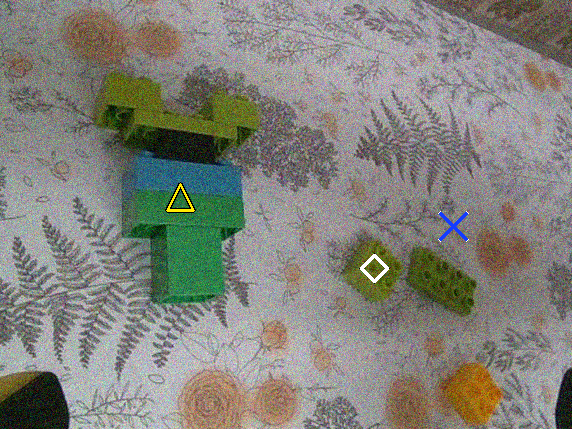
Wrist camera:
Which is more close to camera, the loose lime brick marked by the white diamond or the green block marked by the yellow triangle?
The green block.

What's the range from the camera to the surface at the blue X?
43.9 cm.

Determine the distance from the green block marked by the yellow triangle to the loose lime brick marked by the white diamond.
14.8 cm.

